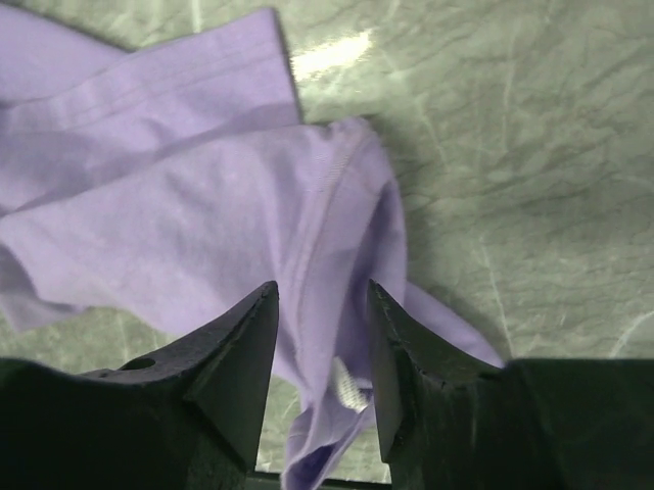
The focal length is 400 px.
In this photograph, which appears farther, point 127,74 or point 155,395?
point 127,74

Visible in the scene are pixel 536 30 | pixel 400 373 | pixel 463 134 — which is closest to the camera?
pixel 400 373

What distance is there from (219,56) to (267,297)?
127mm

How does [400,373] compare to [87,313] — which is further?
[87,313]

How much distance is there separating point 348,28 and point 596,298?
159 millimetres

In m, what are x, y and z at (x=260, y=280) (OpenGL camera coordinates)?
(-0.035, -0.018, -0.189)

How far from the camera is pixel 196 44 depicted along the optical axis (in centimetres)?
19.1

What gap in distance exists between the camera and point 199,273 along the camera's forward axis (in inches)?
7.37

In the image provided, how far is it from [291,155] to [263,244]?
42mm

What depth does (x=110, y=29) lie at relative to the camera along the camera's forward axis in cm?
20.3

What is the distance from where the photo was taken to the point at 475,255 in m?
0.19

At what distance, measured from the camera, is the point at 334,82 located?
6.98 inches

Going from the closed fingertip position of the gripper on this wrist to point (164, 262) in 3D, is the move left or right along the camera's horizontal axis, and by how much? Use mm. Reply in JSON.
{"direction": "left", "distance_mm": 75}

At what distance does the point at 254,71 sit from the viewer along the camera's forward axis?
0.613ft

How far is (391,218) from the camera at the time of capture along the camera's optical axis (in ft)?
0.58

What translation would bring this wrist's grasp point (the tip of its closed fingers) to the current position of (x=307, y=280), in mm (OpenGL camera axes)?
(-6, 3, -16)

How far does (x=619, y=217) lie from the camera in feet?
0.53

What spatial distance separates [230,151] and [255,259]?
1.96 inches

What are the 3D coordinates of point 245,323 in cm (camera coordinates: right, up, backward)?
(-2.3, -2.0, -10.3)

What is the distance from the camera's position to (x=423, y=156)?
0.18 meters

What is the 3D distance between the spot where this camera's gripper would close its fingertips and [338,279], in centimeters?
1.8

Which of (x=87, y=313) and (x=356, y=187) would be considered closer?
(x=356, y=187)

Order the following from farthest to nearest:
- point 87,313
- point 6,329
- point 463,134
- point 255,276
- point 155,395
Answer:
1. point 6,329
2. point 87,313
3. point 255,276
4. point 463,134
5. point 155,395

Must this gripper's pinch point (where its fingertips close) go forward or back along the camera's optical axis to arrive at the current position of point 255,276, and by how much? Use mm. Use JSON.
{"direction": "forward", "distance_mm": 40}

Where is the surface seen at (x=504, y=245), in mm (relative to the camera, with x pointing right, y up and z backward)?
(76, -1, -181)

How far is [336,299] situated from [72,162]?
16.9 cm
